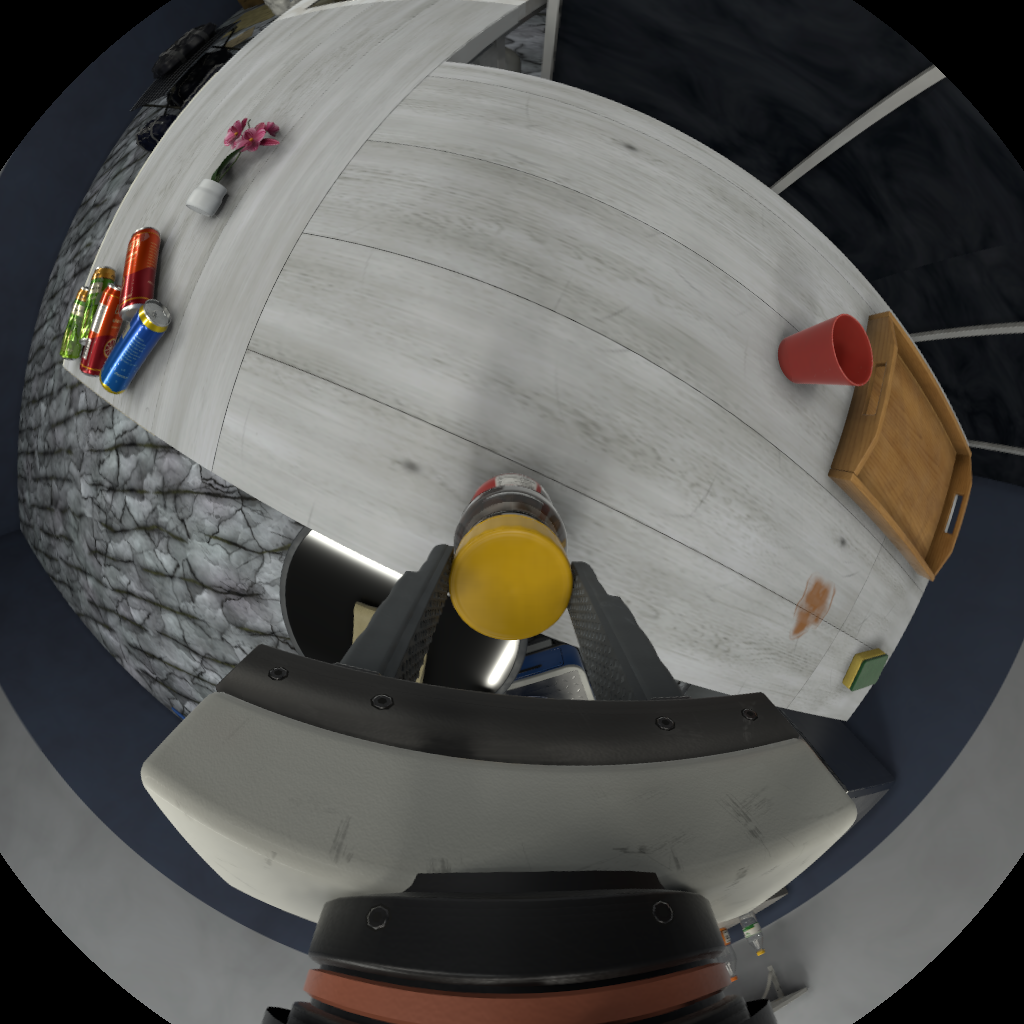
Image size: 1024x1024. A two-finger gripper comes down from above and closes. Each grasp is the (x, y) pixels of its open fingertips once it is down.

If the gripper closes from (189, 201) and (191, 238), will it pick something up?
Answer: No

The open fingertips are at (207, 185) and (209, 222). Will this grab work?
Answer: Yes

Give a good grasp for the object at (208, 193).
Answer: [[198, 218], [225, 181]]

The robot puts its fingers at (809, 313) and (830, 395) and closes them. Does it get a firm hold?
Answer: Yes

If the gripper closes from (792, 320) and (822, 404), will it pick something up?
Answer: No

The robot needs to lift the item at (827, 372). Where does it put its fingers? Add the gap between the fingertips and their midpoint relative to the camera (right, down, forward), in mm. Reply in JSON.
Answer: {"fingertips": [[807, 319], [830, 393]], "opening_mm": 79, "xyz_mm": [310, -157, 259]}

